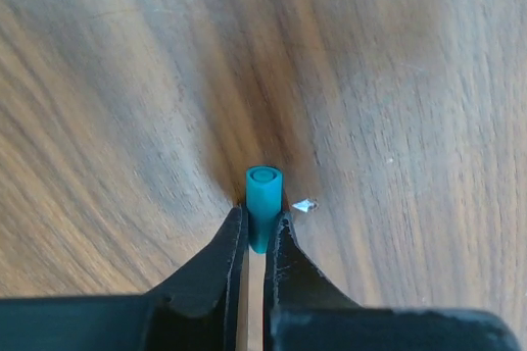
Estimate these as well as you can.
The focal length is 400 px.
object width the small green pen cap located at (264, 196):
1.2 centimeters.
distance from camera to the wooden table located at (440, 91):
12.5 centimeters.
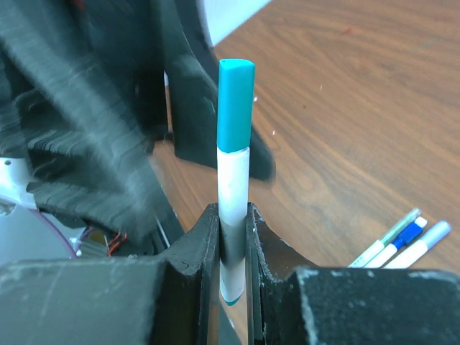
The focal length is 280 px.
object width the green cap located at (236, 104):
1.2 centimeters.
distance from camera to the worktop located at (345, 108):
39.9 centimeters.
